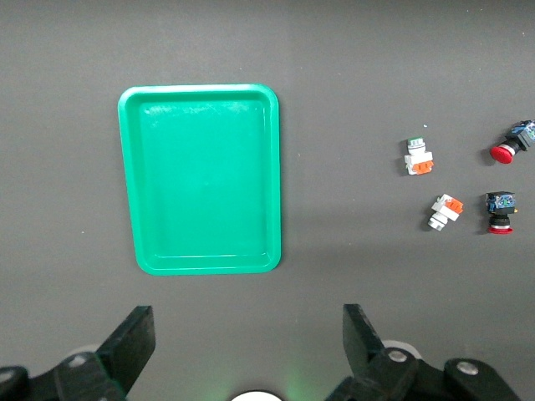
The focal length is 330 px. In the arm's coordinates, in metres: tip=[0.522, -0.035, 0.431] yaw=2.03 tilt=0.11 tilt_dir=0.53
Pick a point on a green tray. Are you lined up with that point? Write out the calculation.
Green tray: pixel (201, 180)
Where the gripper would land: (262, 191)
Error right in the picture ≈ -0.110 m
Error up in the picture ≈ 0.023 m
Picture right, in the arm's axes = (cos(yaw), sin(yaw)) = (cos(2.03), sin(2.03)) = (-0.443, 0.896)
Picture up, in the arm's axes = (-sin(yaw), cos(yaw)) = (-0.896, -0.443)
Move = error right * picture right + error up * picture up = -0.110 * (-0.443, 0.896) + 0.023 * (-0.896, -0.443) = (0.028, -0.109) m
Target = tip + move = (0.522, -0.035) + (0.028, -0.109) = (0.550, -0.144) m
Length of the move = sqrt(0.028^2 + (-0.109)^2) = 0.113 m
Lined up (within 0.02 m)? 0.113 >= 0.02, so no
